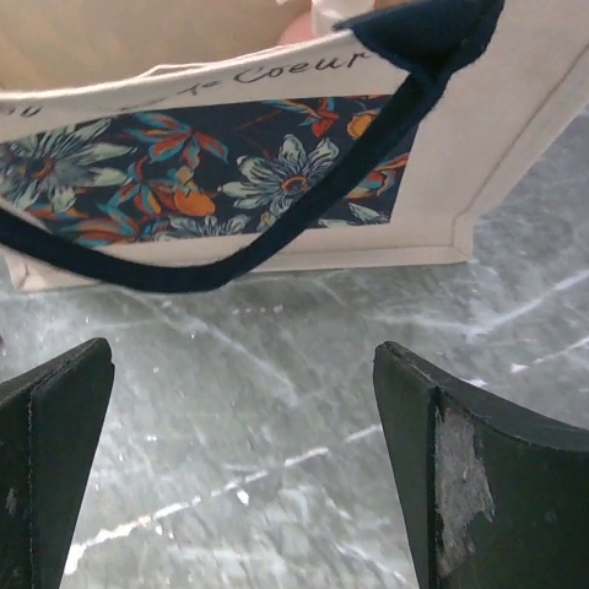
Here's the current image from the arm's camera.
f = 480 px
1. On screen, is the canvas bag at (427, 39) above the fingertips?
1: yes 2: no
1
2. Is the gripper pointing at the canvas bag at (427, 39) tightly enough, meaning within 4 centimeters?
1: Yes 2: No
2
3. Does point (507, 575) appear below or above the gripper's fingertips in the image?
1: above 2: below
2
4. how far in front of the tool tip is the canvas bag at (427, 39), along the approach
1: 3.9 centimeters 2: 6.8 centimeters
1
